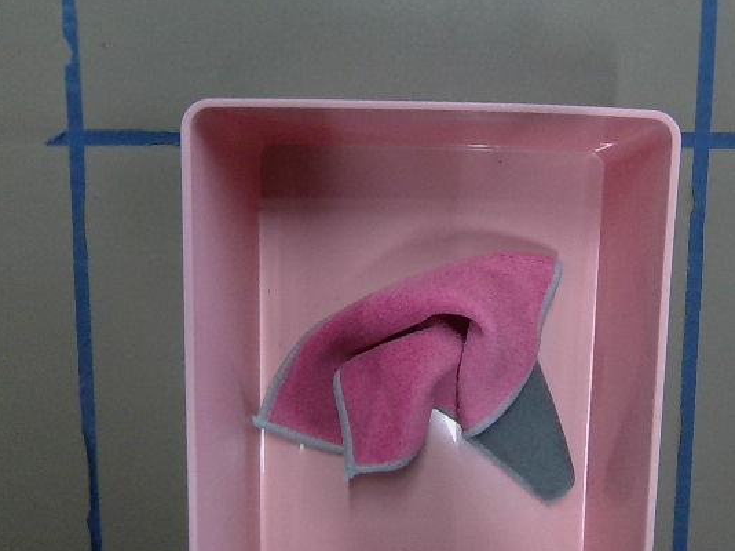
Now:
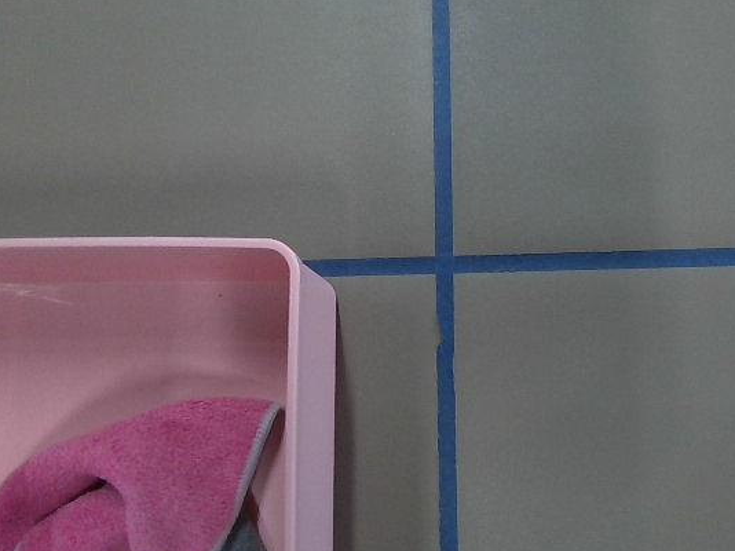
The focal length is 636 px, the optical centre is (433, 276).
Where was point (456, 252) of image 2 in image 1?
[713, 129]
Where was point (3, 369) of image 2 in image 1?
[297, 227]
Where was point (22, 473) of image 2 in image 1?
[357, 313]
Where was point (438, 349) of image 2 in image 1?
[693, 213]
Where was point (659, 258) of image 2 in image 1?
out of view
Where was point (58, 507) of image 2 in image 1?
[377, 345]
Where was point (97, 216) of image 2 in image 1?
[380, 85]
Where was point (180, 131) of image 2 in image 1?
[461, 3]
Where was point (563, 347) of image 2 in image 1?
out of view
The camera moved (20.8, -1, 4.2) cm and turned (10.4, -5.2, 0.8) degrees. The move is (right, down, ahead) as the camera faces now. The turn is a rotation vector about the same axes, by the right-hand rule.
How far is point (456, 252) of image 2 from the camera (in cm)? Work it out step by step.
Match in image 1: (713, 129)
Lens distortion: small
Corrected for the turn = (713, 129) rotated by (-10.4, 5.2, -0.8) degrees = (775, 239)
Parallax in x = 775 - 456 = 319 px
Pixels from centre = 775 - 433 = 342 px
Depth = (focal length * move right - pixels from centre * move ahead) / parallax = (636 * 20.8 - 342 * 4.2) / 319 = (13228.8 - 1436.4) / 319 = 11792.4 / 319 = 37.0 cm
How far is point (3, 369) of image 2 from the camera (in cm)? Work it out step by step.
Match in image 1: (297, 227)
Lens distortion: small
Corrected for the turn = (297, 227) rotated by (-10.4, 5.2, -0.8) degrees = (356, 344)
Parallax in x = 356 - 3 = 353 px
Pixels from centre = 356 - 433 = -77 px
Depth = (focal length * move right - pixels from centre * move ahead) / parallax = (636 * 20.8 - (-77) * 4.2) / 353 = (13228.8 - (-323.4)) / 353 = 13552.2 / 353 = 38.4 cm
